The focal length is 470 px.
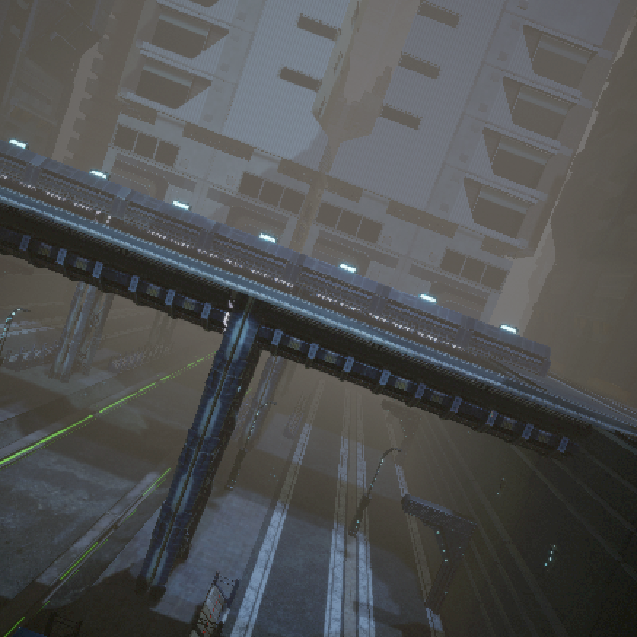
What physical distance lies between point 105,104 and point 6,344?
5045 cm

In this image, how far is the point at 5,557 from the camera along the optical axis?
18776 millimetres

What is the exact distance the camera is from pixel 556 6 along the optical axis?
2028 inches

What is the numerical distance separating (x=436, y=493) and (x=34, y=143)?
59.7m

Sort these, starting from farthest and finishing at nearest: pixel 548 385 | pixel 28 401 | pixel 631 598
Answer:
pixel 28 401
pixel 548 385
pixel 631 598

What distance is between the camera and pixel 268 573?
21.2 meters

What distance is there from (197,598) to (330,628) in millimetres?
5555

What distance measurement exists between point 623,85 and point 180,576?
64.6m

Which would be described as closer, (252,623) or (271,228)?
(252,623)

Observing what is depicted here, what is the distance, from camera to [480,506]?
2210 centimetres

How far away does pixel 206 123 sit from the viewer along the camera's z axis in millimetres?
55880

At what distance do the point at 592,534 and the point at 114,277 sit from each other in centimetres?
1769

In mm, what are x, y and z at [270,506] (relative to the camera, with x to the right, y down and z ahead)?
(-2660, 10736, 26702)

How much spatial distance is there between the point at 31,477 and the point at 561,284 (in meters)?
56.7

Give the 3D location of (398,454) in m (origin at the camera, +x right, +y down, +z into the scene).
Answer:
(7.09, 11.82, 40.15)

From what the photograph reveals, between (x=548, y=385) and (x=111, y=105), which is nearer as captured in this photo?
(x=548, y=385)

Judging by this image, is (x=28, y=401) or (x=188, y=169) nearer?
(x=28, y=401)

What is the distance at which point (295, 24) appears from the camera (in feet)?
178

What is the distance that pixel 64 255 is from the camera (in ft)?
54.7

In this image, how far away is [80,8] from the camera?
5309cm

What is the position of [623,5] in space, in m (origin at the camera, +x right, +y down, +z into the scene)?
(36.22, -37.12, 53.60)

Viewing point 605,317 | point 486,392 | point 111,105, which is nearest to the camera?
point 486,392

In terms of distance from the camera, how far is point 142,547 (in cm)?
2016
